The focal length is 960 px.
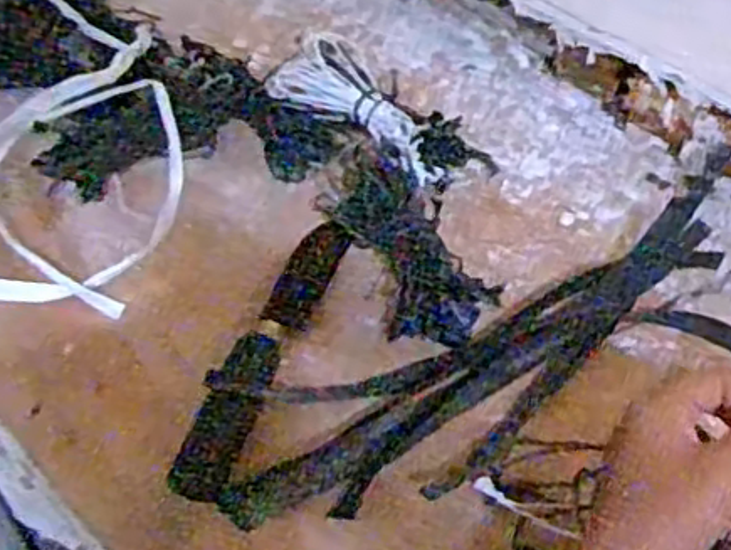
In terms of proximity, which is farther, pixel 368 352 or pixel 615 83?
pixel 615 83

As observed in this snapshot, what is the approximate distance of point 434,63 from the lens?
71.8cm

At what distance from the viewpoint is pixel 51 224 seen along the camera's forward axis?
59.7 cm

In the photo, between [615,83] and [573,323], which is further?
[615,83]

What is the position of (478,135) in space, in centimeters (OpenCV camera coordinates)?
(7.9, -9.6, 65.7)

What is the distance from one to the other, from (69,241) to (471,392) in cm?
26.7

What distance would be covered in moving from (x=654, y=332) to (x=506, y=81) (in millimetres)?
243

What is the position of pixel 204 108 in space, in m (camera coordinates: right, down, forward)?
(-0.105, -0.110, 0.645)

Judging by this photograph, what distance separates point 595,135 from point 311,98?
7.82 inches

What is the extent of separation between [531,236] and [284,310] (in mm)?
165

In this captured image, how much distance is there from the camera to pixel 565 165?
2.110 ft

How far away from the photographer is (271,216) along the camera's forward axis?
612 millimetres

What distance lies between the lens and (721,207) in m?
0.60

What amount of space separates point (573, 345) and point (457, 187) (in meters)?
0.14

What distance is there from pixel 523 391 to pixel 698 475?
15.0 centimetres

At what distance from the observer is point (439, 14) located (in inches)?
29.95

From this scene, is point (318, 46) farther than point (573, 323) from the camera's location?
Yes

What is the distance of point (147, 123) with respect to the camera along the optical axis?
2.017ft

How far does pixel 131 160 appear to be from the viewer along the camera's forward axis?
617 mm

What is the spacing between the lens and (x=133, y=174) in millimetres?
617

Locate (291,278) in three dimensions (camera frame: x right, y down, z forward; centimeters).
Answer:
(-4.2, 0.2, 56.7)
